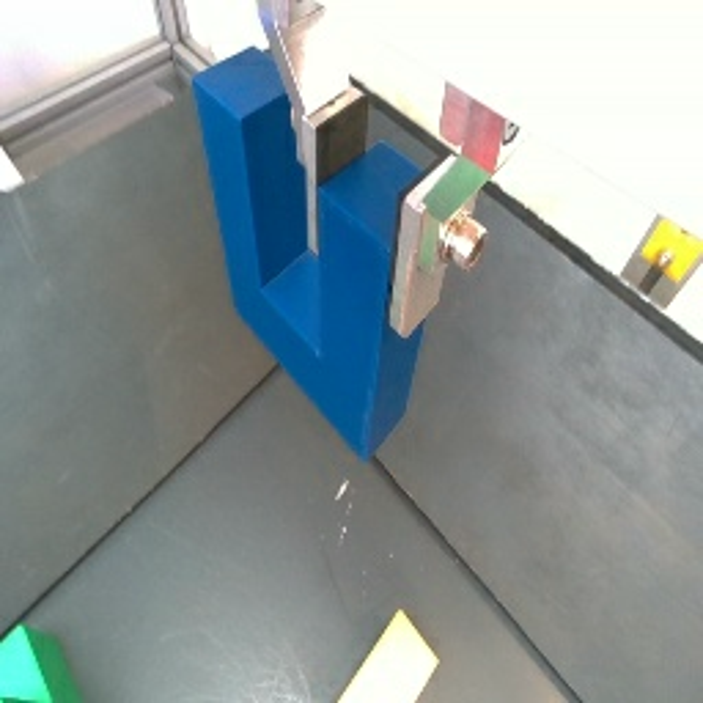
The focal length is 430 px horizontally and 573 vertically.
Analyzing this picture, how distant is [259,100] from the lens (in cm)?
16.8

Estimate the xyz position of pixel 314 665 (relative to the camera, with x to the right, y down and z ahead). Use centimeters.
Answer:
(-2.2, 18.2, 33.3)

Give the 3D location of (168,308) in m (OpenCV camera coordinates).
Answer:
(-0.154, -0.030, 0.380)

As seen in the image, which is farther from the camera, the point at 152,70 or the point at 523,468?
the point at 152,70

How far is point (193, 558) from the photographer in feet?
1.19

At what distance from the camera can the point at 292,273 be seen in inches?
8.74

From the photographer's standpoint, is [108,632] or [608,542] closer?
[608,542]

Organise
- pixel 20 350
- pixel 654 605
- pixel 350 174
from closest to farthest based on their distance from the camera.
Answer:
pixel 350 174
pixel 654 605
pixel 20 350

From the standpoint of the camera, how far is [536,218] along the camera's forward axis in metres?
0.41

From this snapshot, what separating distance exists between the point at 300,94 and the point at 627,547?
32.6 cm

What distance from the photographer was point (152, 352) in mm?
374

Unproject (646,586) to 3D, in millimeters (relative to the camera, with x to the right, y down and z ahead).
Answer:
(216, 124, 303)

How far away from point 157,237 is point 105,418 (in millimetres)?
123

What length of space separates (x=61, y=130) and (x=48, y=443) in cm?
46.5

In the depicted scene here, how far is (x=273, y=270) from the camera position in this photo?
216mm

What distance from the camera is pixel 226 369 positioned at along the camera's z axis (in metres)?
0.41

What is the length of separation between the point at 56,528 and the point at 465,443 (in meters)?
0.34

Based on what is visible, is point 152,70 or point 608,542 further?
point 152,70

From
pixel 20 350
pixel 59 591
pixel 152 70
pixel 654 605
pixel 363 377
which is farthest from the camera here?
pixel 152 70

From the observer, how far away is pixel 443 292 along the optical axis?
370 millimetres

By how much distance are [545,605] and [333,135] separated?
1.058 ft

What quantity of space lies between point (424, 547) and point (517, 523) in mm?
81

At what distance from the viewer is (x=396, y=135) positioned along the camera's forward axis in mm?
405
